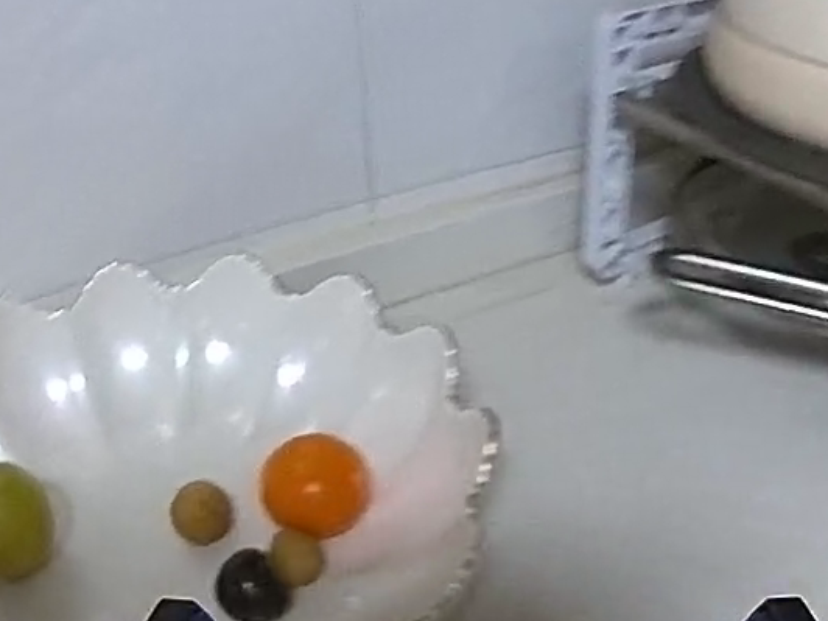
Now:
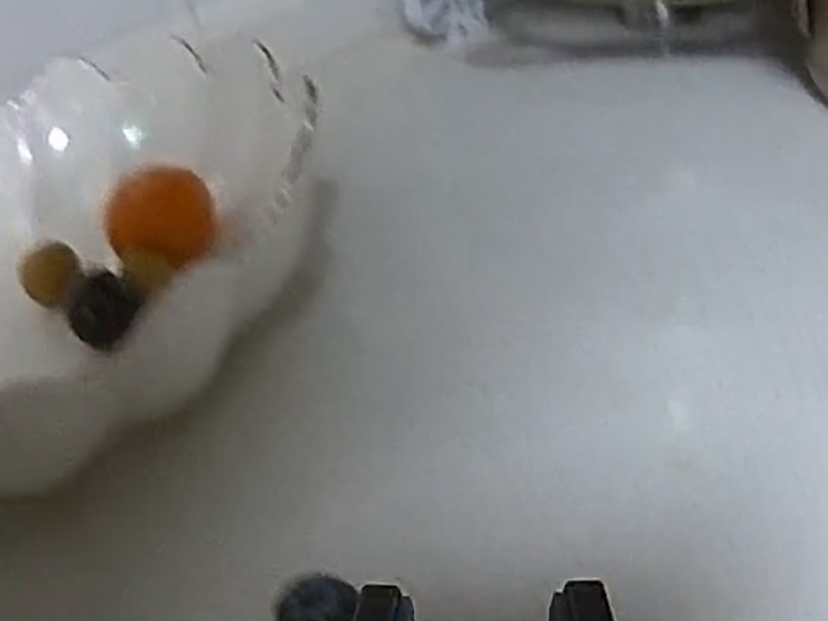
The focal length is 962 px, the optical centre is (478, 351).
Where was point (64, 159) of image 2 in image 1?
[221, 372]
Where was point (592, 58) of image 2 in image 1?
[755, 348]
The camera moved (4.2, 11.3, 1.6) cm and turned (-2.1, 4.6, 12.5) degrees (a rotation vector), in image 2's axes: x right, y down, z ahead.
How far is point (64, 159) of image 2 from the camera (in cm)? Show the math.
Match in image 1: (221, 372)
Lens distortion: too large to triangulate
Estimated depth ≈ 42.8 cm
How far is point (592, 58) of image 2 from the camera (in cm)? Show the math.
Match in image 1: (755, 348)
Lens distortion: too large to triangulate
Estimated depth ≈ 51.2 cm
